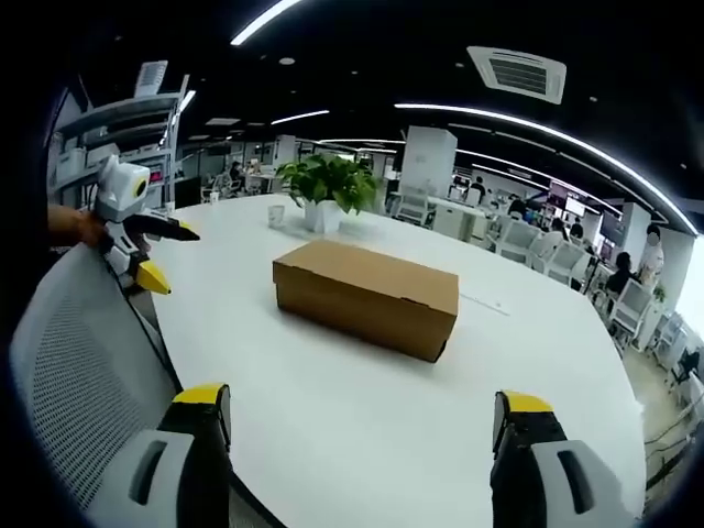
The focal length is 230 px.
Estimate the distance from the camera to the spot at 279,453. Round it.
18 centimetres
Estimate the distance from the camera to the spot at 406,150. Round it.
484 centimetres
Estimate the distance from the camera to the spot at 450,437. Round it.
21 centimetres
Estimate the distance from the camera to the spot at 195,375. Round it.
23 centimetres
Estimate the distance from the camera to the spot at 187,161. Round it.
437 centimetres
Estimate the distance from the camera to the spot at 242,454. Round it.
16 centimetres
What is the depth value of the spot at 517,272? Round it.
79 centimetres
